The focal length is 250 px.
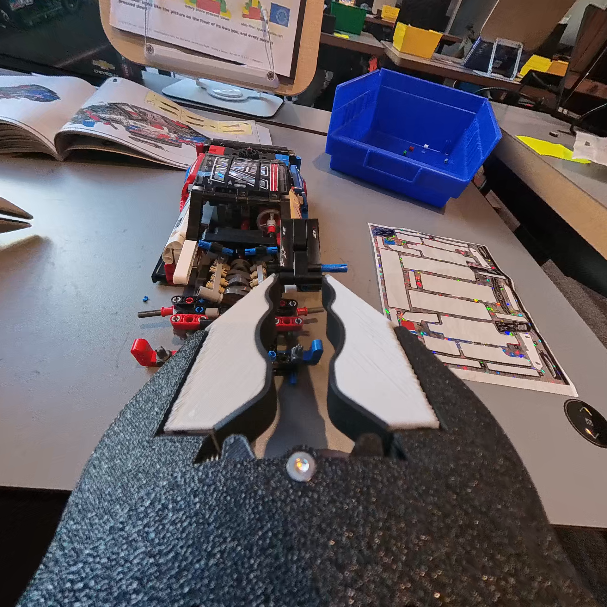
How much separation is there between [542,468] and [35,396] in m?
0.321

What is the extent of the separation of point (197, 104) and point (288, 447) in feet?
2.050

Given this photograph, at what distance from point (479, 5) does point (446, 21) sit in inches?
22.47

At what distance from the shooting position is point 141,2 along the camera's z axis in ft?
1.286

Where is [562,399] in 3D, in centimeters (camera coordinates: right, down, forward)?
(20.9, 7.8, 20.6)

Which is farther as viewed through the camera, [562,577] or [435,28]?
[435,28]

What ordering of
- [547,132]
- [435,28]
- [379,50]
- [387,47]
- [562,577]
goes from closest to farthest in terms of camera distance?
[562,577] → [547,132] → [379,50] → [387,47] → [435,28]

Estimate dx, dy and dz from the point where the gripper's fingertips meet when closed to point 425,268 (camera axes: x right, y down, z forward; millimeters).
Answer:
(136, -25, 130)

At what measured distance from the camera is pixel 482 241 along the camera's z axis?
1.132ft

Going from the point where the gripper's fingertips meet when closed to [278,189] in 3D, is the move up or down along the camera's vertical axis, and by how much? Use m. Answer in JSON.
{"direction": "up", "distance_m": 0.078}

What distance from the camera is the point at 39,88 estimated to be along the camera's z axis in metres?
0.331

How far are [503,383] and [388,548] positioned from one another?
0.728ft

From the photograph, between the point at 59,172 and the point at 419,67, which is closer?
the point at 59,172

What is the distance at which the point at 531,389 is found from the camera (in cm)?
20.6

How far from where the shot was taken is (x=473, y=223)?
14.68 inches

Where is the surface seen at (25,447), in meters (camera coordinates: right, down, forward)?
(-0.146, 0.076, 0.133)

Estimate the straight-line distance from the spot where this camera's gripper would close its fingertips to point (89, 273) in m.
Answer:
0.185

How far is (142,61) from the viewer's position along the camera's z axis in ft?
1.377

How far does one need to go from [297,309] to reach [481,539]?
154 mm

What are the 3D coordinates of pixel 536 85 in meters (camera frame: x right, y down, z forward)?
(0.923, -0.863, 1.009)

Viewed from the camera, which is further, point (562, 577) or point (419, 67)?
point (419, 67)

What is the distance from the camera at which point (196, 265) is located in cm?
19.7

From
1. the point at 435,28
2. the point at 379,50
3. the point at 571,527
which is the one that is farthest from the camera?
the point at 435,28

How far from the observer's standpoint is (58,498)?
0.419ft

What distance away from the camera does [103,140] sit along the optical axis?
0.313m

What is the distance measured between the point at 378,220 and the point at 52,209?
356 millimetres

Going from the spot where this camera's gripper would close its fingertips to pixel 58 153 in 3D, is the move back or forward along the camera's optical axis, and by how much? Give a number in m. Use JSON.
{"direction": "forward", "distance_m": 0.142}
